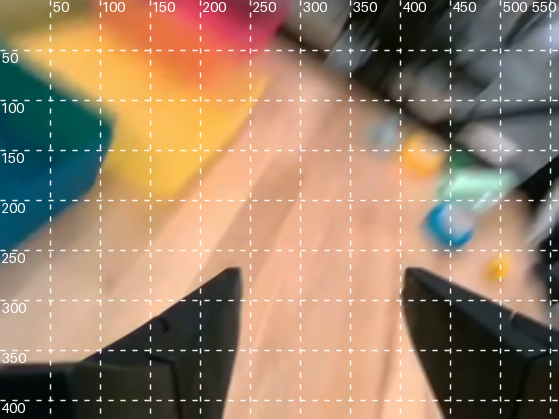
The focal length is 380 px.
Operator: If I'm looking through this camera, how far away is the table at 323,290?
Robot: 365 mm.
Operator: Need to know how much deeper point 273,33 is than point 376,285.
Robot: 246 mm.
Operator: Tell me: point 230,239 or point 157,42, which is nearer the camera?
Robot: Point 230,239.
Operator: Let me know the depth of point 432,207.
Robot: 536 mm.
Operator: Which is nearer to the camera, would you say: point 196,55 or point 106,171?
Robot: Point 106,171.
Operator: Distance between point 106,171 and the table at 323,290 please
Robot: 230 mm.
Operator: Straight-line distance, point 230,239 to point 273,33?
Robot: 437 mm.
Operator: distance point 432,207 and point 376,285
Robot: 199 mm.
